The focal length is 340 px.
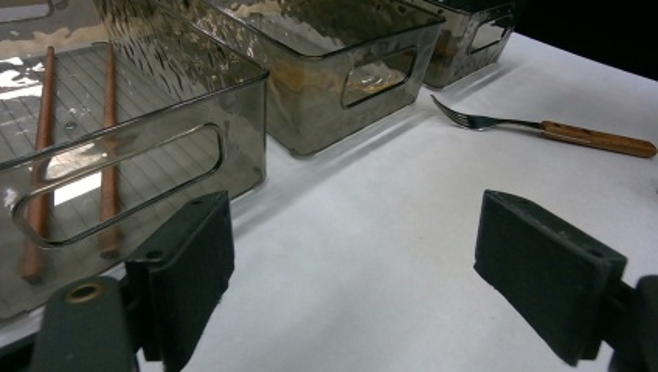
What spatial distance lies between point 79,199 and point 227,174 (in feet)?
0.225

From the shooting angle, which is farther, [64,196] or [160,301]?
[64,196]

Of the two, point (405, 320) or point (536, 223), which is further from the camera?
point (405, 320)

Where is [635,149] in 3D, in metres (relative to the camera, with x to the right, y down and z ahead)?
(0.270, -0.033, 0.294)

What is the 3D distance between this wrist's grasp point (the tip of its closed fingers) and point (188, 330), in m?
0.063

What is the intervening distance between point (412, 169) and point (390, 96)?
67 mm

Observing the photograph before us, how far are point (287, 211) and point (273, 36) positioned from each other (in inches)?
10.64

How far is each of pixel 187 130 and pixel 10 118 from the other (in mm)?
183

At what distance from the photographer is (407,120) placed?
29.9 centimetres

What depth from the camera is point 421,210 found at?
0.725 feet

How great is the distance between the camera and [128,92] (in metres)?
0.276

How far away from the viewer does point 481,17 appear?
311mm

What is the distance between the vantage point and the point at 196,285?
0.074 meters

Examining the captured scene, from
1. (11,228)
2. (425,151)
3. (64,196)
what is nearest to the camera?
(11,228)

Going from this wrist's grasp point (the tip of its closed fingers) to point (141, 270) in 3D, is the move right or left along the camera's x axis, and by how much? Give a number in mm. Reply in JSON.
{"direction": "left", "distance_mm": 44}

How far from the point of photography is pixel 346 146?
0.260m

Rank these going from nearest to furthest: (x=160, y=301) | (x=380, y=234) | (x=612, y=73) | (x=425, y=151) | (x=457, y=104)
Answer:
(x=160, y=301)
(x=380, y=234)
(x=425, y=151)
(x=457, y=104)
(x=612, y=73)

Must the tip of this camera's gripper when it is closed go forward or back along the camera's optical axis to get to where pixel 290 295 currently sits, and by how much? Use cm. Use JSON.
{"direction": "forward", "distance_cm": 5.5}

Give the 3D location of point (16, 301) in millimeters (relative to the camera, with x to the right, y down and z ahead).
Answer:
(-129, 48, 138)

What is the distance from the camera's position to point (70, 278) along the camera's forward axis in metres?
0.150

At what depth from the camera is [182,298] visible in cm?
6.7

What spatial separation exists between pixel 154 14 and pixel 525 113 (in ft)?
1.101

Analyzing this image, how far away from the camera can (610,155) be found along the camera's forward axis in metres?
0.297

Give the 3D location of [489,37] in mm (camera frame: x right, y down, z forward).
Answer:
(171, -158, 356)

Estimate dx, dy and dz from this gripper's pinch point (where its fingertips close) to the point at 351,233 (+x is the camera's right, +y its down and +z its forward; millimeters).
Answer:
(4, 20, 87)

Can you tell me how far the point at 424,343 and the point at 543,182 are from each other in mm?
174
